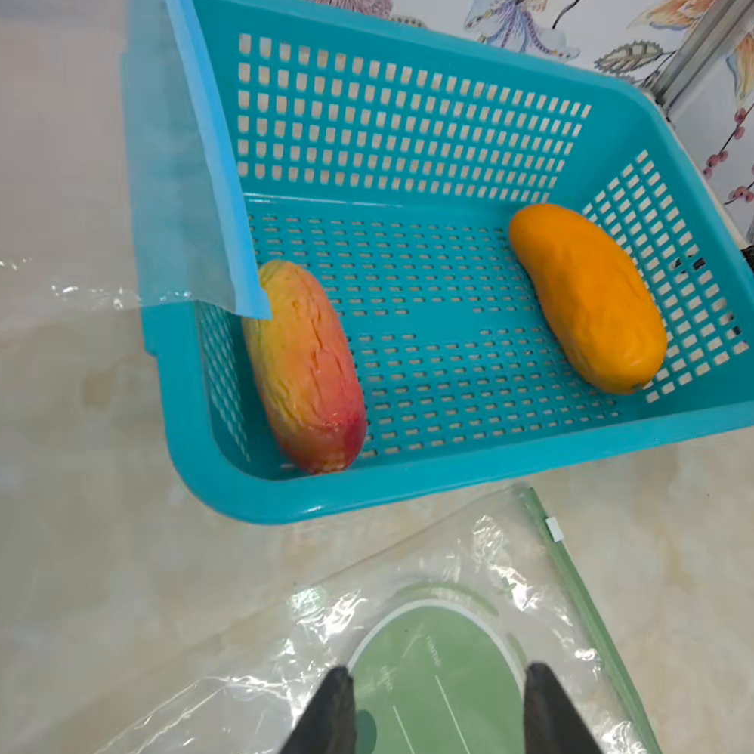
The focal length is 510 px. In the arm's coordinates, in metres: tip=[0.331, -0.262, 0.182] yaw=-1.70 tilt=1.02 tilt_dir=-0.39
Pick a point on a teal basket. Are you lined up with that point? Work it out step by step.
Teal basket: pixel (385, 134)
Going straight down, the gripper lands at: (301, 700)
Error right in the picture ≈ 0.007 m
Error up in the picture ≈ 0.309 m
Picture right, in the arm's axes = (cos(yaw), sin(yaw)) = (cos(-1.70), sin(-1.70)) = (-0.129, -0.992)
Picture up, in the arm's axes = (-sin(yaw), cos(yaw)) = (0.992, -0.129)
Move = error right × picture right + error up × picture up = 0.007 × (-0.129, -0.992) + 0.309 × (0.992, -0.129) = (0.306, -0.047) m
Goal = tip + move = (0.331, -0.262) + (0.306, -0.047) = (0.637, -0.309) m
Distance to move = √(0.306² + (-0.047)²) = 0.310 m
Lined up (within 0.02 m)? 0.310 ≥ 0.02, so no
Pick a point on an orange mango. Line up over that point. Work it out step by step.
Orange mango: pixel (300, 355)
Going straight down, the gripper lands at: (301, 700)
Error right in the picture ≈ -0.026 m
Error up in the picture ≈ 0.134 m
Picture right, in the arm's axes = (cos(yaw), sin(yaw)) = (cos(-1.70), sin(-1.70)) = (-0.129, -0.992)
Picture up, in the arm's axes = (-sin(yaw), cos(yaw)) = (0.992, -0.129)
Move = error right × picture right + error up × picture up = -0.026 × (-0.129, -0.992) + 0.134 × (0.992, -0.129) = (0.136, 0.009) m
Goal = tip + move = (0.331, -0.262) + (0.136, 0.009) = (0.467, -0.253) m
Distance to move = √(0.136² + 0.009²) = 0.136 m
Lined up to begin with (within 0.02 m)? 0.136 ≥ 0.02, so no
